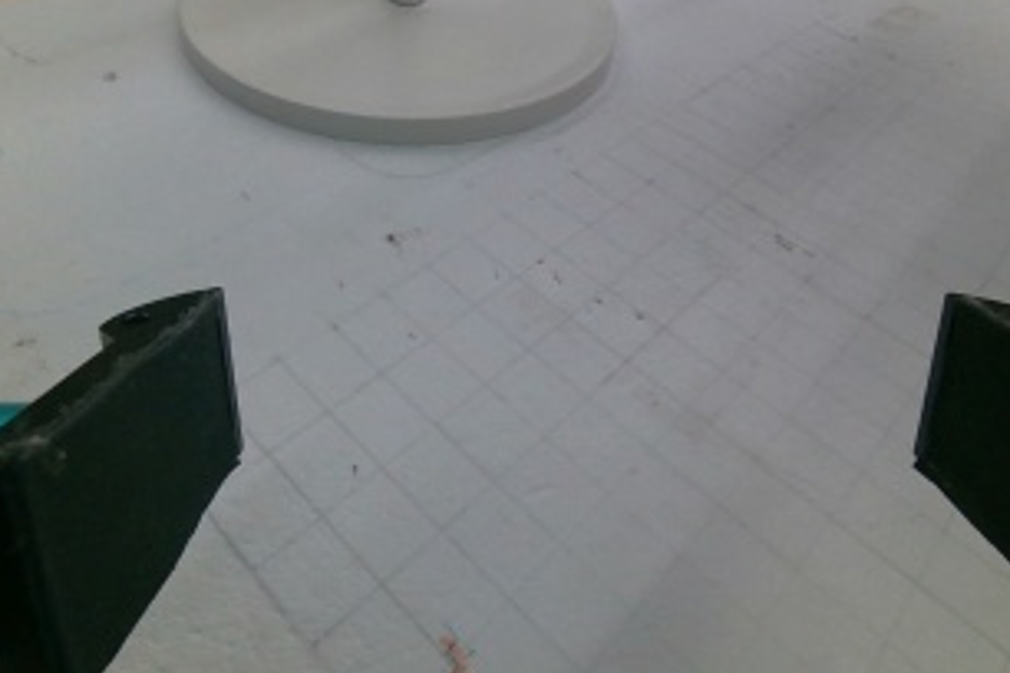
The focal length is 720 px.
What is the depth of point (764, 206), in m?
0.284
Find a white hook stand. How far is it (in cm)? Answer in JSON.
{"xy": [453, 64], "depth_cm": 31.3}
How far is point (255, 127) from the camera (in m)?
0.287
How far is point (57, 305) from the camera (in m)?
0.217
